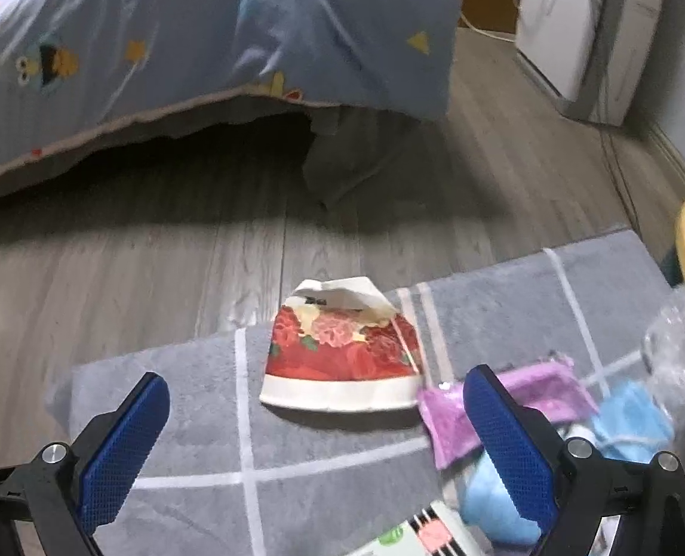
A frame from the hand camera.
Less than 4 inches from the camera: is that where the purple wrapper at [444, 420] is? No.
Okay, the crushed red floral paper cup at [339, 355] versus the blue patterned quilt at [199, 27]: which one's closer to the camera? crushed red floral paper cup
Tell me the distance between the camera and the spot at [137, 1]. In inches, please. Leave out the unit. 13.5
Say which is more distant from the camera: the spot at [121, 175] or the spot at [519, 228]. spot at [121, 175]
For the log: distance between the blue patterned quilt at [199, 27] and the crushed red floral paper cup at [339, 355]? In inches, please. Leave out the unit. 18.2
Compared with the spot at [257, 522], is the spot at [297, 161] closer to the camera? No.
What's the camera's distance to the spot at [147, 164]? In inches, please. Leave out the unit. 28.7
